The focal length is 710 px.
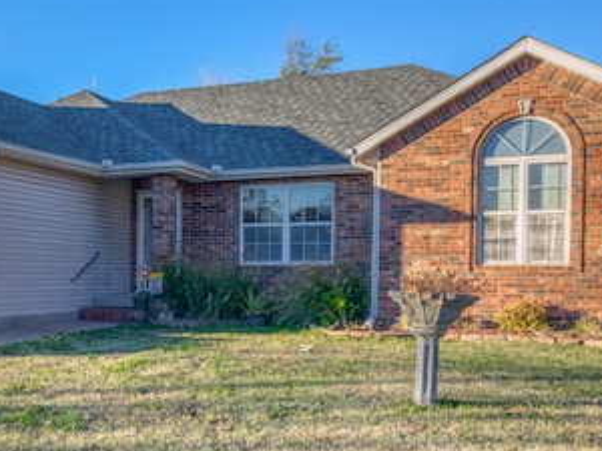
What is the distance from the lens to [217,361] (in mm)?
8110

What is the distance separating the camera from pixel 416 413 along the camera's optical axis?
5.85 meters

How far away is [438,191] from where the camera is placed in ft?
38.2

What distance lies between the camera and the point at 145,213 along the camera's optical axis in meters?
15.0

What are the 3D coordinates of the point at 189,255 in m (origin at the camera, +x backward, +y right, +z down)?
(-14.49, -2.31, 0.62)

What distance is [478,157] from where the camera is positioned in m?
11.5

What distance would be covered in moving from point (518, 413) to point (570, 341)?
475 centimetres

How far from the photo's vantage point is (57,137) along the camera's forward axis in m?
13.1

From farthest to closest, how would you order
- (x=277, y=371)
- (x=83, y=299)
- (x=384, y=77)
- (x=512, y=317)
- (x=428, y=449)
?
1. (x=384, y=77)
2. (x=83, y=299)
3. (x=512, y=317)
4. (x=277, y=371)
5. (x=428, y=449)

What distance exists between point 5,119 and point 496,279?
8701 mm

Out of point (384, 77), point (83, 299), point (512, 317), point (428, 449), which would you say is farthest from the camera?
point (384, 77)

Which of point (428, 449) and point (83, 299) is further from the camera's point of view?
point (83, 299)

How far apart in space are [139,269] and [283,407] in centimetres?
932

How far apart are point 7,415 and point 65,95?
14.9 m

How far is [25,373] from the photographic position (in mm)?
7183

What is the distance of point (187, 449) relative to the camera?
181 inches

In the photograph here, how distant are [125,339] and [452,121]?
238 inches

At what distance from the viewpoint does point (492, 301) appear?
1140cm

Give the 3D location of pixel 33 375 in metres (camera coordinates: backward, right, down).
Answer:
(-7.08, -2.79, 1.58)

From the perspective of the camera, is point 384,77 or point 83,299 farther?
point 384,77

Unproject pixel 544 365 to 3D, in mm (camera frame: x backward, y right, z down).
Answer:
(-8450, 2650, 1570)

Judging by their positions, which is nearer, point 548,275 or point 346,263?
point 548,275

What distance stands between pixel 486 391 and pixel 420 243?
16.5 ft
